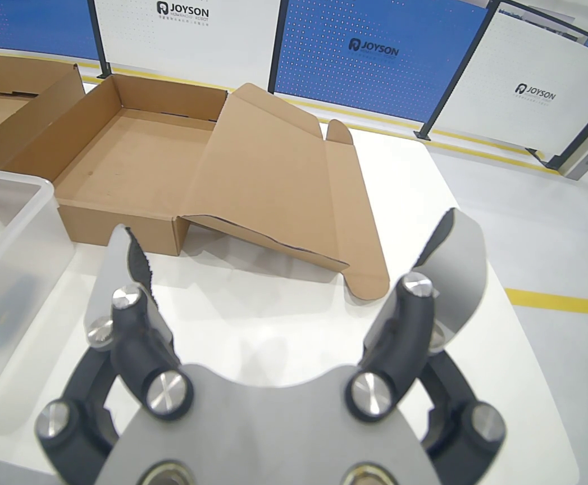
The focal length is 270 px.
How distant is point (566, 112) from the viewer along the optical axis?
2.185m

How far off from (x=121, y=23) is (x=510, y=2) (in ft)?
9.443

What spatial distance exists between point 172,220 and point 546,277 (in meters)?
2.043

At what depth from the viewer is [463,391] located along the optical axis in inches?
3.13

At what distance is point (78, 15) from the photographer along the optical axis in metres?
1.725

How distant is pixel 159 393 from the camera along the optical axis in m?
0.058

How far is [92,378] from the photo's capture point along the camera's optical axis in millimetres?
73

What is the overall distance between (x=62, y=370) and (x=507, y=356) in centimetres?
45.4

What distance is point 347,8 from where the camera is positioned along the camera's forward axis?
172.7cm

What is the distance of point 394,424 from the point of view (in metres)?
0.060

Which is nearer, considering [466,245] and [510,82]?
[466,245]

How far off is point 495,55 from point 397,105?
759mm

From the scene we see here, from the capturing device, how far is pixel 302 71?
2083mm

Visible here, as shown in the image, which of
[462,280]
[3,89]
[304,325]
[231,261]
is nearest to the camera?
[462,280]

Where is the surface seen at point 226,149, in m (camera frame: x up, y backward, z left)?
(0.126, -0.351, 0.091)

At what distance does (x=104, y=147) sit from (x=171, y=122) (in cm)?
12.9

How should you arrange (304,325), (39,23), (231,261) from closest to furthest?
(304,325) < (231,261) < (39,23)

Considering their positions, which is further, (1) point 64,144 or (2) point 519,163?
(2) point 519,163

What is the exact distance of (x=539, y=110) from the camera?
2197 millimetres

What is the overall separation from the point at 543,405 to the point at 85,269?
51.1cm

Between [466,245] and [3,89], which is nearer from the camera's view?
[466,245]

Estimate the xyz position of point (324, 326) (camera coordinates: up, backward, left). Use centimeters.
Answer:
(-8.9, -29.9, -3.3)

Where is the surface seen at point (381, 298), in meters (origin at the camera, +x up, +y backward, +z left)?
(-0.065, -0.334, -0.104)
